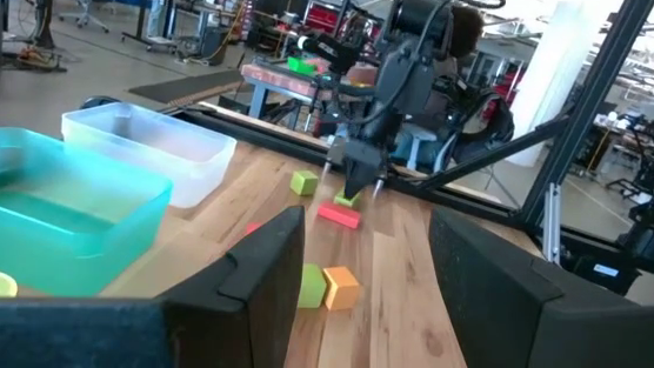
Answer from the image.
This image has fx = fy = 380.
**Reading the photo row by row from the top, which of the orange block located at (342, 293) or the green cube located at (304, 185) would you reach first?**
the green cube

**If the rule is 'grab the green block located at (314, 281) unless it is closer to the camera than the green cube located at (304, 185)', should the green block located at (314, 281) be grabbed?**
no

